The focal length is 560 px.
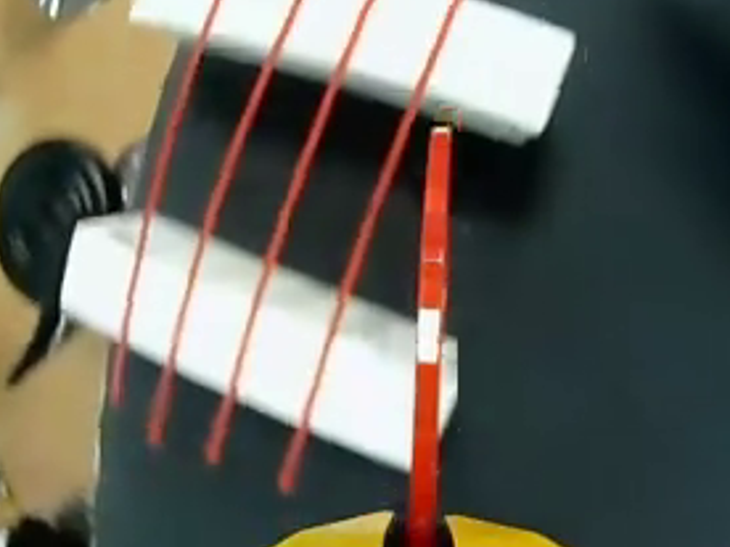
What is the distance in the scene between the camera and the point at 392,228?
42.5 cm

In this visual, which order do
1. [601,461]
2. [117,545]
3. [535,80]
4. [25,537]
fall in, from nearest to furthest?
[535,80] → [601,461] → [117,545] → [25,537]

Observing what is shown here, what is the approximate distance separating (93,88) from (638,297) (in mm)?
1385

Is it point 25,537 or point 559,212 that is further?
point 25,537

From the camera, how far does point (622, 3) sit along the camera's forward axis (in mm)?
369

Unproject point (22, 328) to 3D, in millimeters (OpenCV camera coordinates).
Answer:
(-1036, 161, 1456)

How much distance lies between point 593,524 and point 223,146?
45.8cm

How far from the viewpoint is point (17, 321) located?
1.455 meters

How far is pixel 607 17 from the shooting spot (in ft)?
1.225

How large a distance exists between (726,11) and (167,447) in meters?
0.627

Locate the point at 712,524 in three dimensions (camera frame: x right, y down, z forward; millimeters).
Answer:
(325, 243, 421)

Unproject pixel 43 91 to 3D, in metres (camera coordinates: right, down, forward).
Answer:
(-0.907, -0.501, 1.320)

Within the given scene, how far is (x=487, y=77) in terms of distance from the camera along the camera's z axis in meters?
0.295

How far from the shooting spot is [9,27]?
1.309 m

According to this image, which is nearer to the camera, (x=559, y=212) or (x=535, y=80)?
(x=535, y=80)

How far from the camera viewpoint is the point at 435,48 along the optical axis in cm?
29.5

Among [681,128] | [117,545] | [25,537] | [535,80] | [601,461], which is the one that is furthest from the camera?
[25,537]

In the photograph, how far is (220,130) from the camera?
435 millimetres

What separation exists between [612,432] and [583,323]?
0.332ft

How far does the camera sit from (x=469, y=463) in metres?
0.448

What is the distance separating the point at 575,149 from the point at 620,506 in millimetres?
314

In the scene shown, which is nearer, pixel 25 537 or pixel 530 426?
pixel 530 426

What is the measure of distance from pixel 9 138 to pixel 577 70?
156.6 cm
